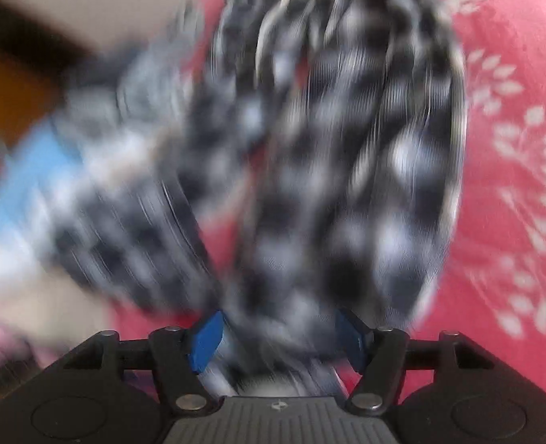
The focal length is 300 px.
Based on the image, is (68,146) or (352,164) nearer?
(352,164)

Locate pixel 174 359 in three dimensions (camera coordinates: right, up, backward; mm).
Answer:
(-27, -37, -73)

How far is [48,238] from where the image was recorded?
0.328 metres

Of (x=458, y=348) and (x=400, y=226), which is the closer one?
(x=458, y=348)

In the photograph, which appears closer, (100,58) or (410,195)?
(410,195)

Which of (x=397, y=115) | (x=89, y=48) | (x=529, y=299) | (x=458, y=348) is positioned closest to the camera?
(x=458, y=348)

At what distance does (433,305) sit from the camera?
0.176m

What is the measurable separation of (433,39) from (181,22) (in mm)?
452

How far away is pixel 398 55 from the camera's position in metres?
0.208

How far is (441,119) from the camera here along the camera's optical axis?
0.177 metres

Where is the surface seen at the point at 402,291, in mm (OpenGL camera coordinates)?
(79, -42, -170)

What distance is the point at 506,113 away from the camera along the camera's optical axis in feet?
0.563

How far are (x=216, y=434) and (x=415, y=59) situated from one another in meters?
0.260

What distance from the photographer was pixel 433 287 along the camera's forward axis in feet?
0.574

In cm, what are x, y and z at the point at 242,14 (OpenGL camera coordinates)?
(-4.9, 32.1, -38.7)

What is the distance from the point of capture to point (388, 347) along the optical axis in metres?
0.078

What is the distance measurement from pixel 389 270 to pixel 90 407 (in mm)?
169

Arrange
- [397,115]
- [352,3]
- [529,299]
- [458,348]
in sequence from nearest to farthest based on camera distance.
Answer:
[458,348], [529,299], [397,115], [352,3]

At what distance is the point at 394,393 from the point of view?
57mm

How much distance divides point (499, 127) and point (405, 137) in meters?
0.083

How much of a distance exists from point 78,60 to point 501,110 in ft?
7.501

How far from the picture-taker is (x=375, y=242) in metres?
0.181

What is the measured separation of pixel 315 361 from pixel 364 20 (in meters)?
0.304
